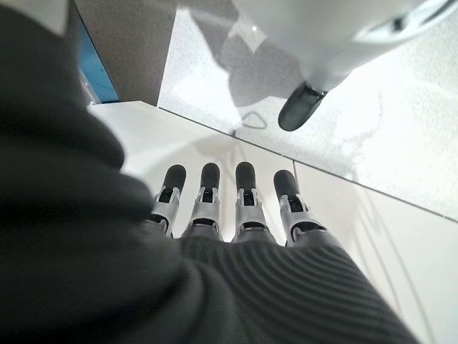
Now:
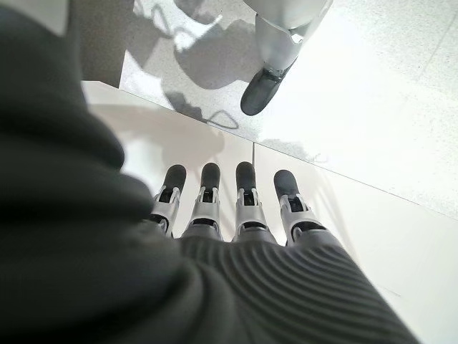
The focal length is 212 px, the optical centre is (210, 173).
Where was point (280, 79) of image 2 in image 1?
[323, 95]
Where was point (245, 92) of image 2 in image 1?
[283, 107]
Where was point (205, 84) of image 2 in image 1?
[240, 100]
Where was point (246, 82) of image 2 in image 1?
[285, 98]
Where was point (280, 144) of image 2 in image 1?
[320, 161]
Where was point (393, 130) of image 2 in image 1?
[453, 149]
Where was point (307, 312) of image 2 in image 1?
on the gripper
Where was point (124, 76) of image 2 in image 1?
[164, 92]
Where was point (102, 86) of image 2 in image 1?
[141, 105]
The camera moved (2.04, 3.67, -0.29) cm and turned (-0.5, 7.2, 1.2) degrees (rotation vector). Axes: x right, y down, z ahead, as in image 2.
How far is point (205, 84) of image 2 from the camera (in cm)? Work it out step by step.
Same point in image 1: (240, 100)
Lens distortion: small
With the camera's turn undone = (240, 100) rotated by (0.5, -7.2, -1.2) degrees = (212, 98)
Disparity in y = 98 - 84 = 14 px
Pixels from centre = 98 - 173 = -75 px
Depth = (focal length * move down - pixels from centre * move ahead) / disparity = (212 * 3.67 - (-75) * (-0.29)) / 14 = (778.04 - 21.75) / 14 = 756.29 / 14 = 54.0 cm
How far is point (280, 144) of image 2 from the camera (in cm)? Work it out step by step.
Same point in image 1: (320, 161)
Lens distortion: small
With the camera's turn undone = (320, 161) rotated by (0.5, -7.2, -1.2) degrees = (288, 158)
Disparity in y = 158 - 144 = 14 px
Pixels from centre = 158 - 173 = -15 px
Depth = (focal length * move down - pixels from centre * move ahead) / disparity = (212 * 3.67 - (-15) * (-0.29)) / 14 = (778.04 - 4.35) / 14 = 773.69 / 14 = 55.3 cm
